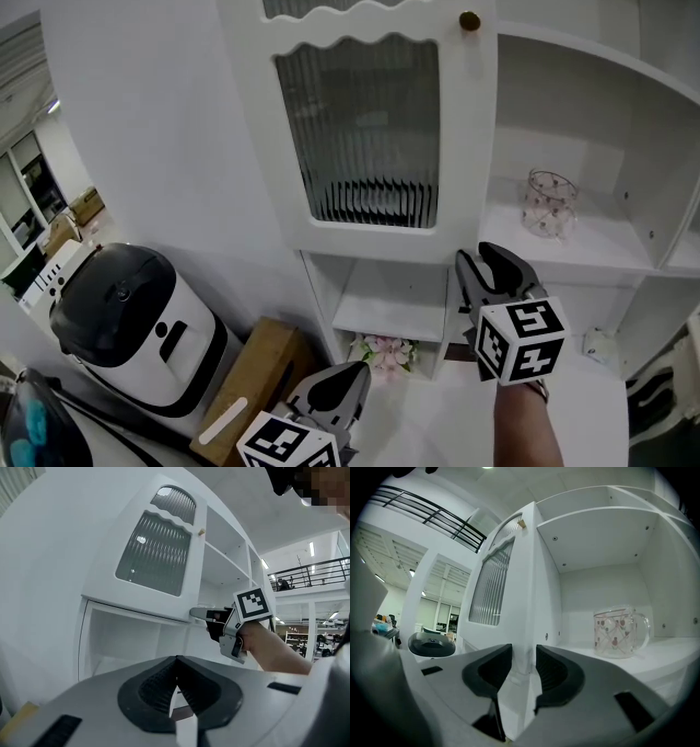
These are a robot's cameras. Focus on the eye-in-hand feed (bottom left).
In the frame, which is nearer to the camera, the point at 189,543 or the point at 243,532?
the point at 189,543

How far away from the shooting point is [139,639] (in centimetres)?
46.3

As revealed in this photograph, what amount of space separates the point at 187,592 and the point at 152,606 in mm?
108

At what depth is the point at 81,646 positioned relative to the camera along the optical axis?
0.18 m

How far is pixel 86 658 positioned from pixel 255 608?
396 millimetres

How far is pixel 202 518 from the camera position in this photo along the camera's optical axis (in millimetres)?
347

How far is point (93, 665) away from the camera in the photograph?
0.26 m

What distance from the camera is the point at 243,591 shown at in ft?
0.62

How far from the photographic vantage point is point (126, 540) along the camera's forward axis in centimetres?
21.8

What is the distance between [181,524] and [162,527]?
7.7 cm

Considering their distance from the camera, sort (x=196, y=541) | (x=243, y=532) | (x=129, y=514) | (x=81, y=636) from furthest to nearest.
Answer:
(x=243, y=532)
(x=196, y=541)
(x=129, y=514)
(x=81, y=636)

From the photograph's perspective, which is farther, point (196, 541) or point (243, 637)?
point (196, 541)

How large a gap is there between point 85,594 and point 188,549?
313mm

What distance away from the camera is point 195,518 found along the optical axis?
0.33m

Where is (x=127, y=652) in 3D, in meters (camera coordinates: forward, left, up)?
(0.437, 0.219, -0.214)

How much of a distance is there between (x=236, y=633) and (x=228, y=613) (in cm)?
4.9

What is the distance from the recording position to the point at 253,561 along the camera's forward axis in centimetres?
71.6

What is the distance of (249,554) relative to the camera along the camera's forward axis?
2.158ft

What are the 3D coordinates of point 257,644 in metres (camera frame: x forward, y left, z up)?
(0.174, -0.169, -0.078)

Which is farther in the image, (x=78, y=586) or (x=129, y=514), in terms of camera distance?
(x=78, y=586)

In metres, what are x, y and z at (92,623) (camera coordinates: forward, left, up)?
(0.210, 0.201, -0.043)

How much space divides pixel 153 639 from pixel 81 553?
53.1cm

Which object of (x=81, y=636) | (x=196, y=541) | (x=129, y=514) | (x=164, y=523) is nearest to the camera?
(x=81, y=636)
